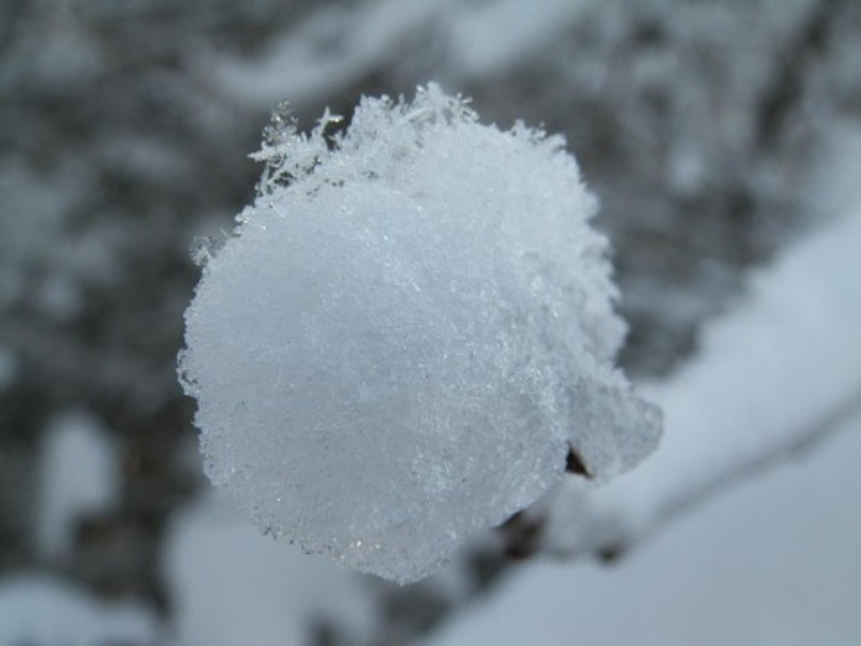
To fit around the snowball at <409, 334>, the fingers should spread 3.4 cm.
